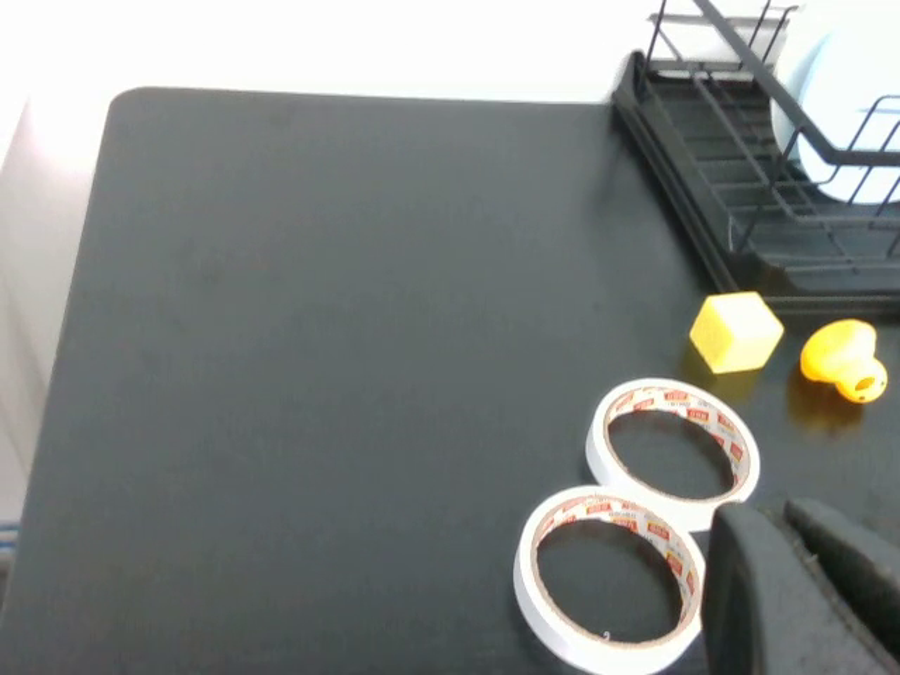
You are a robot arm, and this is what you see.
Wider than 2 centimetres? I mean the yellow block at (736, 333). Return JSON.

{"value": true}

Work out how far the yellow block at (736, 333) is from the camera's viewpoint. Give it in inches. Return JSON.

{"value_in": 20.6}

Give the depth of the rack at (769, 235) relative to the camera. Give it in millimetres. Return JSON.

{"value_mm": 646}

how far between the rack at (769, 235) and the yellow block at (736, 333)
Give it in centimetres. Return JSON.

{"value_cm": 16.0}

